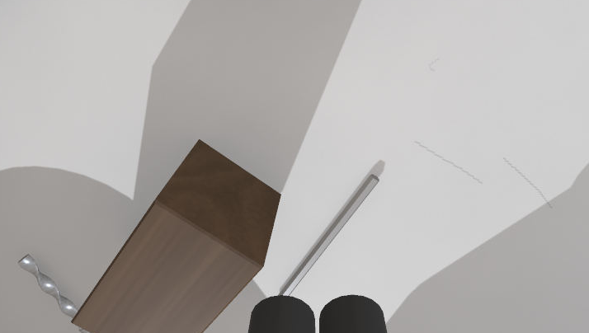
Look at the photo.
How far does the spot at pixel column 198, row 161 lie from the point of view of this shot? (in centimeters) 14 centimeters.
depth from camera for the spot at pixel column 67, row 84
(in centimeters) 14 centimeters.
Guess how far the block located at column 183, row 260 is from the lens. (in centimeters) 12 centimeters.
Which is the far one, the spot at pixel column 382, row 214 or the spot at pixel column 297, row 49? The spot at pixel column 382, row 214.
For this image, determine the depth of the spot at pixel column 43, row 149. (in centimeters) 15 centimeters.
Depth to the spot at pixel column 515, row 164, please. (in centimeters) 14 centimeters.
is the spot at pixel column 58, row 110 further away than 20 centimeters from cam
Answer yes or no. No.
